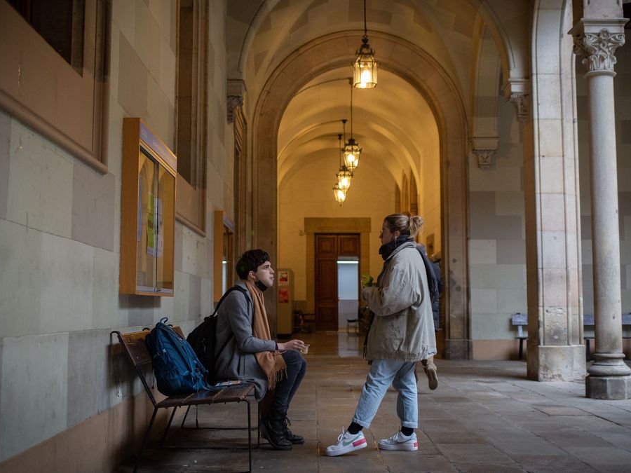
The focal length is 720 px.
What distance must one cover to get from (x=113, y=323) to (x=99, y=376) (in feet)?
1.25

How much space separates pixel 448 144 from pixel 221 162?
5.99 metres

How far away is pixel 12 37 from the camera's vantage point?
108 inches

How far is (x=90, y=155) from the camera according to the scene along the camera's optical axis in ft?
12.1

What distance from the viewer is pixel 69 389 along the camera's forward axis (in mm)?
3385

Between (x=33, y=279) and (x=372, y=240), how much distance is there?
2435cm

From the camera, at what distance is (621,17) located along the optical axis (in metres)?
7.72

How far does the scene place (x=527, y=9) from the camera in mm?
9963

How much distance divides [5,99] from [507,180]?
11.7 meters

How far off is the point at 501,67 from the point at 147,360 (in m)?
10.4

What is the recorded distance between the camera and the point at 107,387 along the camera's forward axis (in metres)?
4.02

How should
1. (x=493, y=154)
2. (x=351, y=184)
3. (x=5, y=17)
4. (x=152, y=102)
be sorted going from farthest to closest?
(x=351, y=184) → (x=493, y=154) → (x=152, y=102) → (x=5, y=17)

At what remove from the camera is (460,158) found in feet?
44.7

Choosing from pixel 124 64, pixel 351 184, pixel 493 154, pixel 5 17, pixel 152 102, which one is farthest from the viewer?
pixel 351 184

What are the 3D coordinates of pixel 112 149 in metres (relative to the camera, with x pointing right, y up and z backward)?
(-1.17, 0.50, -4.18)

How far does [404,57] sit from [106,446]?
38.8ft

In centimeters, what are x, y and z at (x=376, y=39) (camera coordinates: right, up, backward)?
(124, 396, -1452)

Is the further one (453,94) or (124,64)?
(453,94)

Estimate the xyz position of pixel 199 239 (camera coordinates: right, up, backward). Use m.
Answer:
(-1.20, -0.03, -7.47)

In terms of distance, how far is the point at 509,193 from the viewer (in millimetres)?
13344

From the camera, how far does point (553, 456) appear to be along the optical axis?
457 centimetres

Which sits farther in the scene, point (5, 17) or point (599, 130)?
point (599, 130)

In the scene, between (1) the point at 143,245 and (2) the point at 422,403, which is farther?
(2) the point at 422,403
